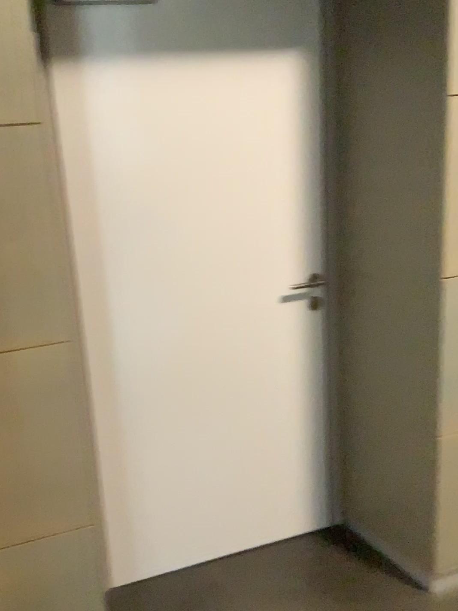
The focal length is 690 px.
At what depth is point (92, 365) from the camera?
86.4 inches

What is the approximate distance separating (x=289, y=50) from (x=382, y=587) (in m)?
1.82

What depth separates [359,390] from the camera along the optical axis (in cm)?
252

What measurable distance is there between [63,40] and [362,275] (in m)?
1.22

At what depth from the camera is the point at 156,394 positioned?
2.30 m

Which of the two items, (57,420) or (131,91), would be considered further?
(131,91)

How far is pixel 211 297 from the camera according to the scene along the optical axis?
2302 millimetres

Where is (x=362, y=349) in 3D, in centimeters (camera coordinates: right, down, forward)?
(48, 16, 246)

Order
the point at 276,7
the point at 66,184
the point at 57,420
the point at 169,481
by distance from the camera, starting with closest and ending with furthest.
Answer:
the point at 57,420 < the point at 66,184 < the point at 276,7 < the point at 169,481

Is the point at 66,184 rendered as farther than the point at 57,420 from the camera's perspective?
Yes

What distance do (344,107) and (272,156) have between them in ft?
0.98

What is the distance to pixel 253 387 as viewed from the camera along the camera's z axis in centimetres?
243

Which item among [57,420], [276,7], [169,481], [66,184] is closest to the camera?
[57,420]

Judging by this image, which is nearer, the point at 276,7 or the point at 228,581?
the point at 276,7

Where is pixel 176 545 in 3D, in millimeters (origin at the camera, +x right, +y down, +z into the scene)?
(-190, 869, 2459)

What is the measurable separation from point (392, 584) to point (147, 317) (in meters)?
1.25

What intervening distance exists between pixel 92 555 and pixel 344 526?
1231 millimetres

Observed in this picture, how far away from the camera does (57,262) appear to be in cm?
160

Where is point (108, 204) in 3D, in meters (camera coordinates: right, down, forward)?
(-0.37, -0.31, 2.10)

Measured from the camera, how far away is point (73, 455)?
1.70 metres

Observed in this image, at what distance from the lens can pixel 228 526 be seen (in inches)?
99.4

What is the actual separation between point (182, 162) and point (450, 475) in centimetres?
130

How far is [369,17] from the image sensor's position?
2.16 metres
